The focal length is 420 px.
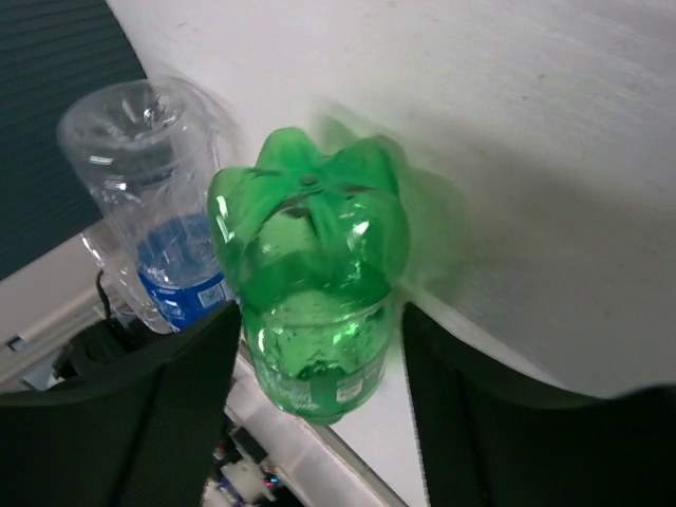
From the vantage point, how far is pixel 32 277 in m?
0.76

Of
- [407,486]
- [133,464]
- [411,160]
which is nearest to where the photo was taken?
[133,464]

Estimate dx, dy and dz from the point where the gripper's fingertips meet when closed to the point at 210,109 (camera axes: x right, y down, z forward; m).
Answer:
(-0.055, -0.089, 0.048)

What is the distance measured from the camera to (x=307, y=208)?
0.11 metres

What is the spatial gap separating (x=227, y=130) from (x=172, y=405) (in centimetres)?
14.6

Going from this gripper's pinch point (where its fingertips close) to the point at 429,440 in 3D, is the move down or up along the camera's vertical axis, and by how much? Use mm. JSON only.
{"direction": "down", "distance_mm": 27}

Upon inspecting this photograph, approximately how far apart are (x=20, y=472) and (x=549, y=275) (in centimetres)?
11.8

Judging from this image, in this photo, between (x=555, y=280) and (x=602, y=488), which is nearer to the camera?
(x=602, y=488)

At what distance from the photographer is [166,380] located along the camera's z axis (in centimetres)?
8.1

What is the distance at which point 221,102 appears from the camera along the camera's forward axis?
0.19 metres

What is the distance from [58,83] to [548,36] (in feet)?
0.73

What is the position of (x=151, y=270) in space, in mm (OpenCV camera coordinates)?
(-108, 6, 239)

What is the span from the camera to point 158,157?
0.641ft

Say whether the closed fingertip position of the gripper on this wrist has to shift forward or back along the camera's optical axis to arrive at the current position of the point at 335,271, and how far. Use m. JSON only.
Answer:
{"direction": "back", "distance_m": 0.034}

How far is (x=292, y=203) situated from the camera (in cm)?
11.3

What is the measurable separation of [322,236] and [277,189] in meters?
0.02

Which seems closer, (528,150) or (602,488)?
(602,488)

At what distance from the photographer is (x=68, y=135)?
0.604 ft

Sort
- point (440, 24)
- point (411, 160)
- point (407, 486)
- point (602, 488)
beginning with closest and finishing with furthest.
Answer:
1. point (602, 488)
2. point (440, 24)
3. point (411, 160)
4. point (407, 486)

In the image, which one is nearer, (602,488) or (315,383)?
(602,488)

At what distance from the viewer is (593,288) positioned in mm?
106

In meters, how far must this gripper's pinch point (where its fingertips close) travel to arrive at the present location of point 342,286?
0.03

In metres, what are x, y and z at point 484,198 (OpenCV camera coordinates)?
(0.041, -0.017, 0.115)

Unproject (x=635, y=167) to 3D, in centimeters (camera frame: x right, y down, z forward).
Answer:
(6.1, -1.9, 8.4)

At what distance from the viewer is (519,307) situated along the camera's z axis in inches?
5.05

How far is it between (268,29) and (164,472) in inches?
5.20
